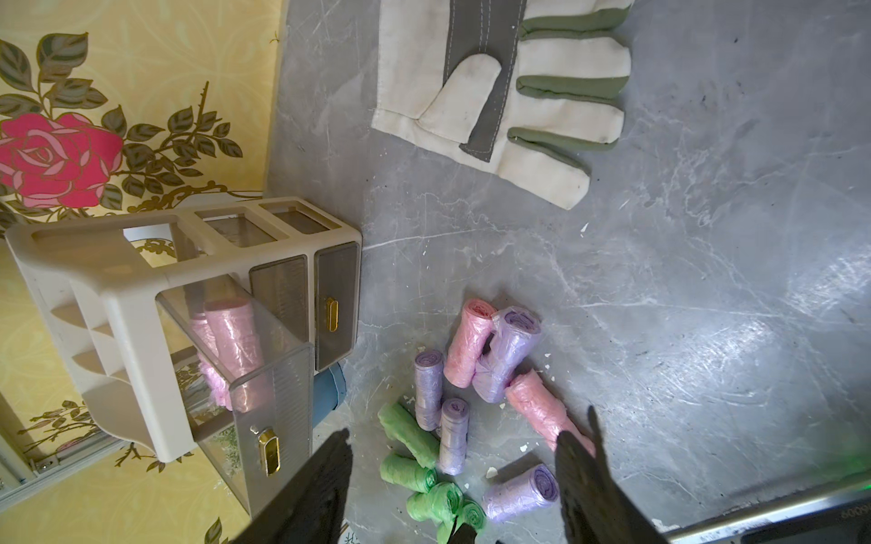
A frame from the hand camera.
### The gripper should point straight at the lilac roll located at x=530, y=492. How far must it move in each in-plane direction?
3.7 inches to the right, 10.4 inches down.

### How much approach distance remains between the fingertips and the gold handle located at x=331, y=301?
About 11.7 inches.

### How far is the crinkled pink roll located at x=476, y=323 from where the fingertips are?
About 9.0 inches.

